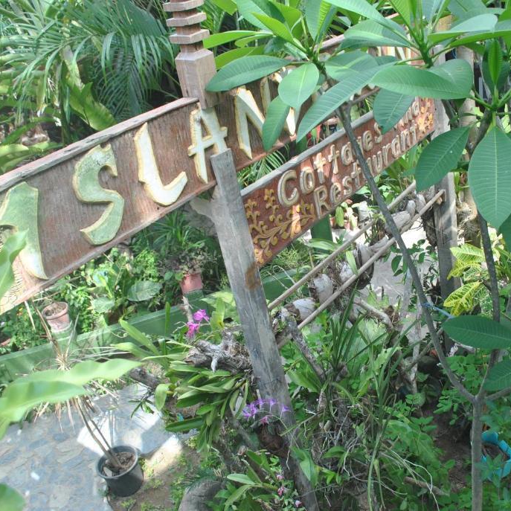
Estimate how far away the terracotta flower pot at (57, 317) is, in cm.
469.9
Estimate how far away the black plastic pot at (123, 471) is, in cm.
355.7
